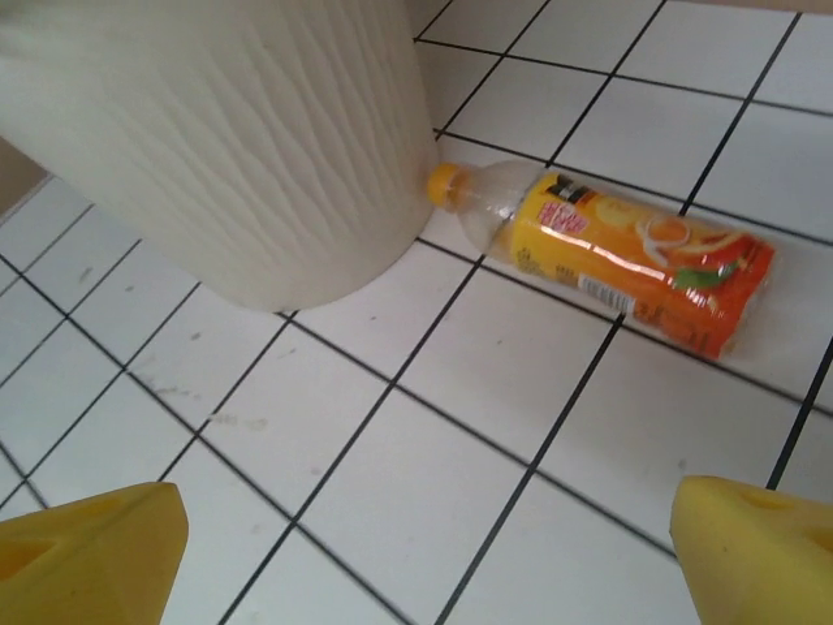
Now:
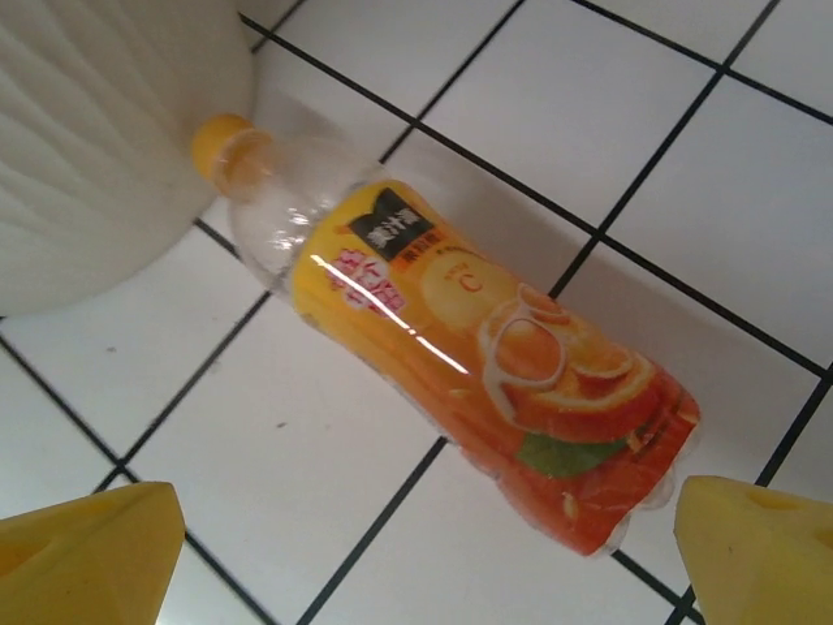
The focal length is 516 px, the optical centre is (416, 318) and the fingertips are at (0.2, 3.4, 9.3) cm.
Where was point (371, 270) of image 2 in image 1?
[564, 210]
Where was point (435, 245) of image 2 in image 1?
[597, 195]
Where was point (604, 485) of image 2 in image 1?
[730, 288]
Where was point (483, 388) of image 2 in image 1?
[645, 254]
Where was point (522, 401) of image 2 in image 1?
[670, 254]
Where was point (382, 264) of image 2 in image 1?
[570, 205]
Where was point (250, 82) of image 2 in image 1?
[438, 157]
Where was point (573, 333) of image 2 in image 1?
[690, 222]
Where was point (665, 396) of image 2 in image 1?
[753, 241]
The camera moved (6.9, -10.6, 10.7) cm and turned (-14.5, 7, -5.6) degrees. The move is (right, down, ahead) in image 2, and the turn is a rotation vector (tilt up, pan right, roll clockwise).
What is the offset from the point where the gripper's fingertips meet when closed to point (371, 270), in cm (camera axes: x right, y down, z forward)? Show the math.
Match in image 1: (564, 210)
Lens distortion: small
With the camera's turn undone = (564, 210) rotated by (14.5, -7, 5.6) degrees = (524, 82)
Shift in y = 82 - 270 = -188 px
Pixels from centre = 82 - 318 = -236 px
Depth = (focal length · move down - pixels from centre · move ahead) / shift = (516 · (-10.6) - (-236) · 10.7) / (-188) = (-5469.6 - (-2525.2)) / (-188) = -2944.4 / (-188) = 15.7 cm
Right of the camera = (x - centre x) · depth / focal length = (371 - 416) · 15.7 / 516 = -1.4 cm
Down from the camera = (y - centre y) · depth / focal length = (270 - 318) · 15.7 / 516 = -1.5 cm
From the fingertips = (right, down, depth) - fingertips = (-1.4, -1.5, 15.7) - (0.2, 3.4, 9.3) = (-1.6, -4.9, 6.4) cm
Between the fingers? no
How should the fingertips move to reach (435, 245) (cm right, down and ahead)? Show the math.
Match in image 1: (597, 195)
Lens distortion: small
With the camera's turn undone = (597, 195) rotated by (14.5, -7, 5.6) degrees = (560, 70)
Shift in y = 70 - 245 = -175 px
Pixels from centre = 70 - 318 = -248 px
Depth = (focal length · move down - pixels from centre · move ahead) / shift = (516 · (-10.6) - (-248) · 10.7) / (-175) = (-5469.6 - (-2653.6)) / (-175) = -2816 / (-175) = 16.1 cm
Right of the camera = (x - centre x) · depth / focal length = (435 - 416) · 16.1 / 516 = 0.6 cm
Down from the camera = (y - centre y) · depth / focal length = (245 - 318) · 16.1 / 516 = -2.3 cm
From the fingertips = (right, down, depth) - fingertips = (0.6, -2.3, 16.1) - (0.2, 3.4, 9.3) = (0.4, -5.7, 6.8) cm
Between the fingers? no
